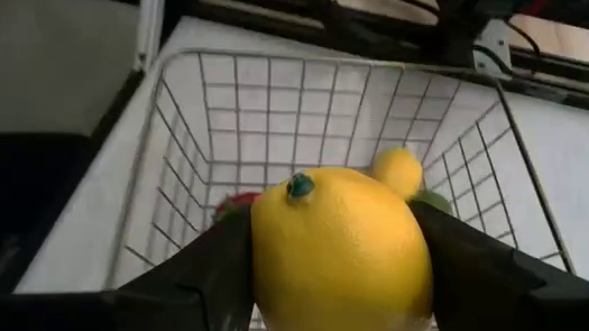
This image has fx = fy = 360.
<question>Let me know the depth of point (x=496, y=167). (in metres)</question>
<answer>0.442 m</answer>
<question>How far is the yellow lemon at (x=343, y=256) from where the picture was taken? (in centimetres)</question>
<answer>7.8 cm</answer>
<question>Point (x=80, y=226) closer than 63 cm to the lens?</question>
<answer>yes</answer>
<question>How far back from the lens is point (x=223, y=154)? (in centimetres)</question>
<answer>40.6 cm</answer>
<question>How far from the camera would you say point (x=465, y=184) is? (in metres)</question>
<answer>0.422 m</answer>
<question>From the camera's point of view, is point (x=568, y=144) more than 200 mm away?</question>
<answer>yes</answer>
